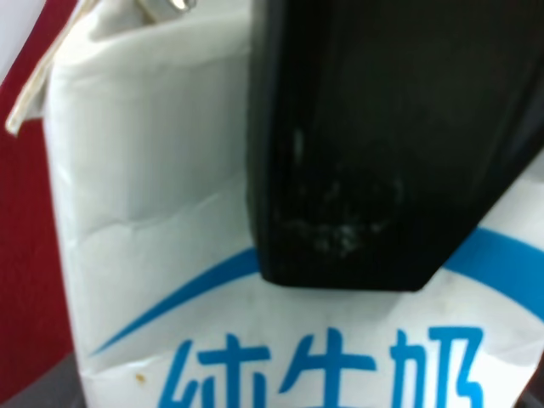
**From this vantage point, how far off is the point at x=4, y=320 (millimeters)? A rough figure will do. Answer in JSON.**
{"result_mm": 398}

**Q: distance between the point at x=4, y=320 and the point at x=2, y=361 (millimeters)? A rough figure will do. Answer in JSON.**
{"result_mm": 31}

**Distance of the point at x=2, y=361 from the lens (millimeters)? A rough figure will do. Answer in JSON.**
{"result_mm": 387}

**Taking 630 mm as the threshold, is the point at x=8, y=292 beyond it from the camera? Answer in JSON.**
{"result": false}

